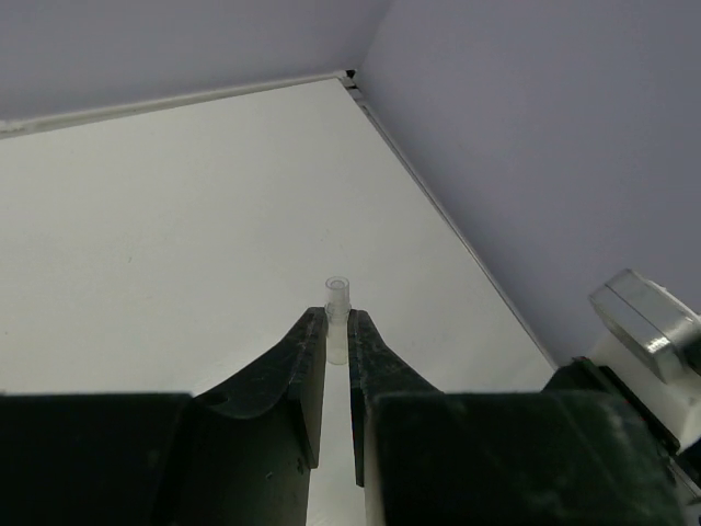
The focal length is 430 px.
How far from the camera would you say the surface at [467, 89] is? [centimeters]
around 67.0 cm
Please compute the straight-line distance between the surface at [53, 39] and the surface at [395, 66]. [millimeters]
around 510 mm
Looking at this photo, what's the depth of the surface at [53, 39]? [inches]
around 17.8 in
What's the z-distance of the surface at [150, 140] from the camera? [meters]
around 0.559 m
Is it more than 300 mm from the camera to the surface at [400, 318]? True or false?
true
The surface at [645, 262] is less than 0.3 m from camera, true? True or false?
false
